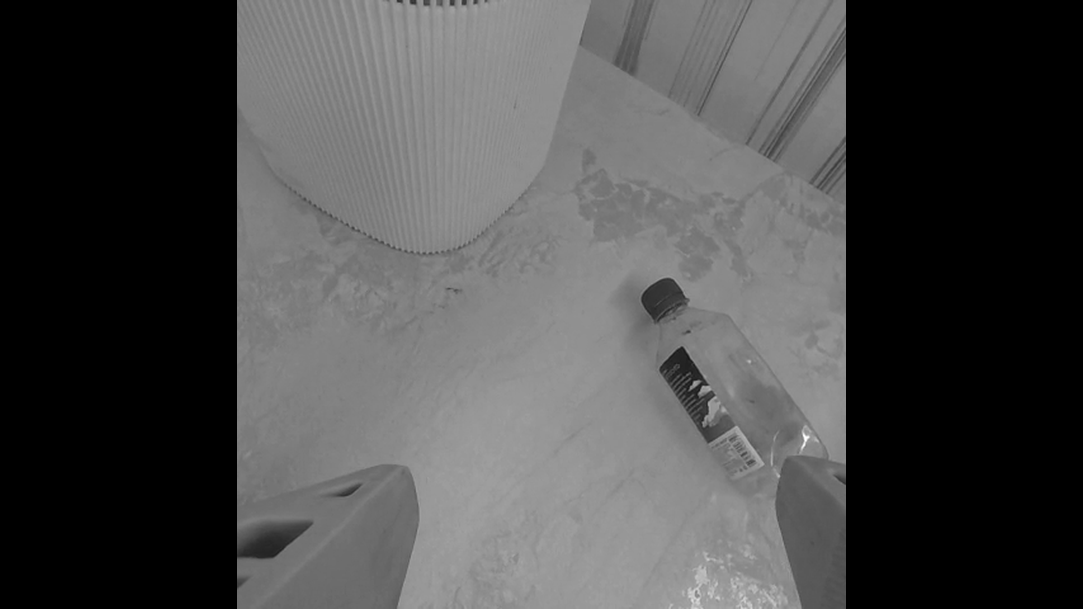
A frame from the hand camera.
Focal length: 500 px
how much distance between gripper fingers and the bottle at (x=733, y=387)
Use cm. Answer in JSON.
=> {"result_cm": 25}
